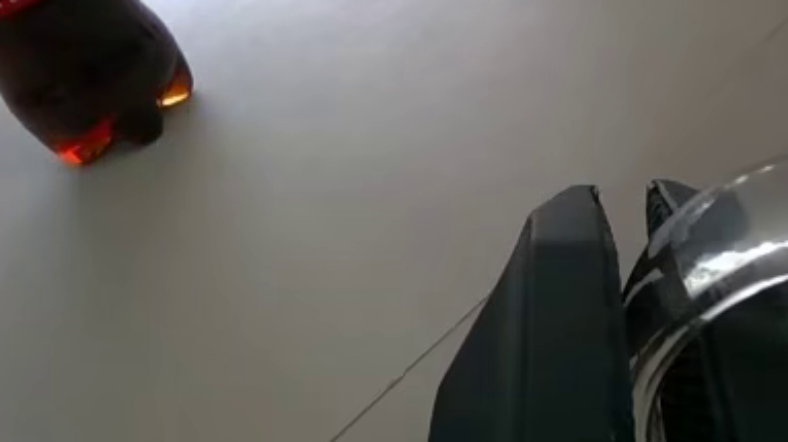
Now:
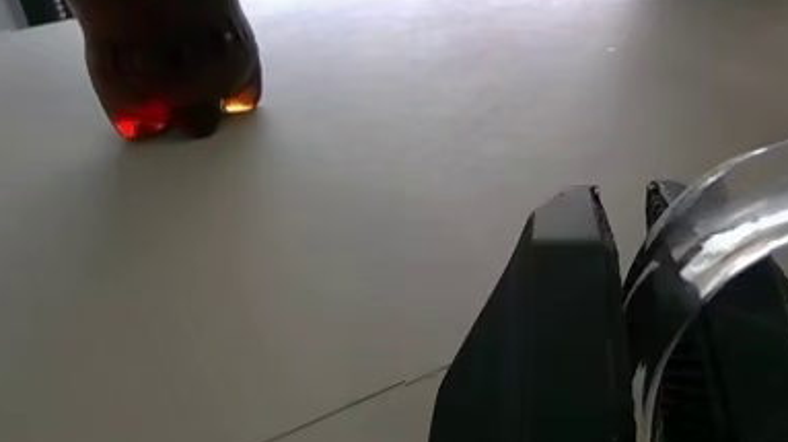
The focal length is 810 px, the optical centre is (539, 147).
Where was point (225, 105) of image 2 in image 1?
[161, 102]
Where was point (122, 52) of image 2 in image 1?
[39, 86]
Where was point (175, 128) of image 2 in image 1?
[120, 140]
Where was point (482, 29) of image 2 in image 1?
out of view
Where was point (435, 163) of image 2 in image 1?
[386, 115]
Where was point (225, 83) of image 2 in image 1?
[153, 83]
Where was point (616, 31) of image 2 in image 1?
out of view
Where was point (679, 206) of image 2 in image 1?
on the gripper
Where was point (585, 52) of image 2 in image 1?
out of view
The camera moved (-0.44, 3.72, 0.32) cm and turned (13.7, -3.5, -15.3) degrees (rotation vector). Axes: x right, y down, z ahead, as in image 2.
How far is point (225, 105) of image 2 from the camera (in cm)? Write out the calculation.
Same point in image 1: (161, 102)
Lens distortion: small
With the camera's turn undone = (161, 102) rotated by (-13.7, 3.5, 15.3) degrees = (218, 203)
Parallax in y = 203 - 105 = 98 px
Pixels from centre = 203 - 147 = 56 px
Depth = (focal length × move down - pixels from centre × move ahead) / parallax = (810 × 3.72 - 56 × 0.32) / 98 = (3013.2 - 17.92) / 98 = 2995.28 / 98 = 30.6 cm
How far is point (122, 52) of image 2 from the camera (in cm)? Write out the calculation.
Same point in image 1: (39, 86)
Lens distortion: too large to triangulate
Depth ≈ 28.6 cm
